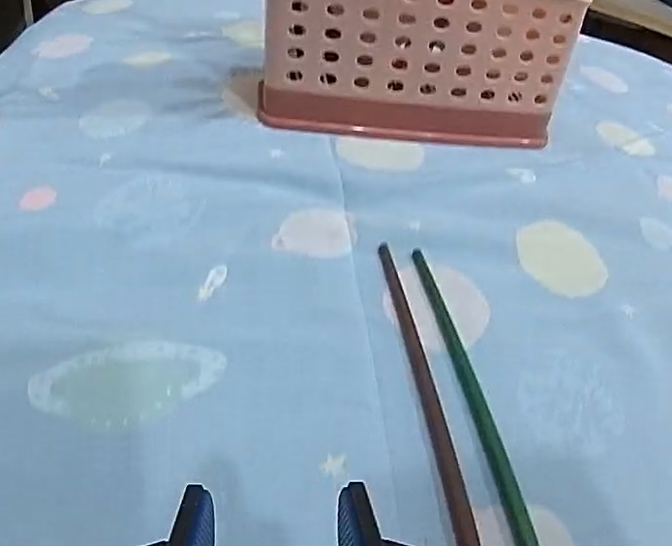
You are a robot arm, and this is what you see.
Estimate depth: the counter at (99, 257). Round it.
I'd say 25cm.

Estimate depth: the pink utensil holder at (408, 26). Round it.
I'd say 30cm.

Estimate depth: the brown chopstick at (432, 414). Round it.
I'd say 21cm.

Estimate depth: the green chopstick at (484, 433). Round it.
I'd say 21cm.

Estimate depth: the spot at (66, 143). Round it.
I'd say 31cm.

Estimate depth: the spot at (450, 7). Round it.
I'd say 29cm.

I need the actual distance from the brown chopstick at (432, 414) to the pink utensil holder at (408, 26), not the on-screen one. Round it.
~20cm

